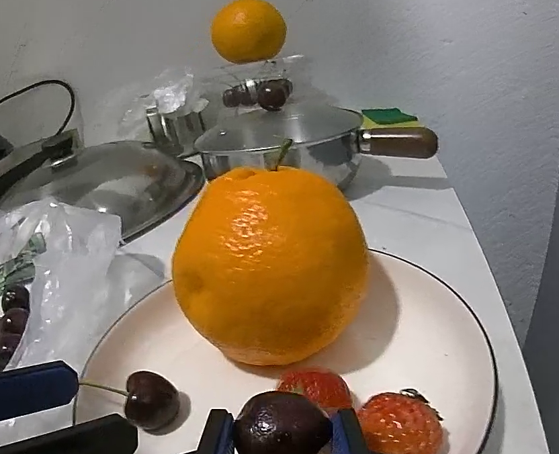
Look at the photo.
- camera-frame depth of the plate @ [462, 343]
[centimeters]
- Estimated at 16.8 cm.
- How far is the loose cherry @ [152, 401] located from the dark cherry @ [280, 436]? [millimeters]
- Close to 85 mm.
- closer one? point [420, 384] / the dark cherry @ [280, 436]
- The closer one is the dark cherry @ [280, 436].
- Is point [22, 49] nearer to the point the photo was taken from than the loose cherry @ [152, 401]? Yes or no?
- No.
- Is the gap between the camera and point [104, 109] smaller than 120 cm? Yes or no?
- Yes.
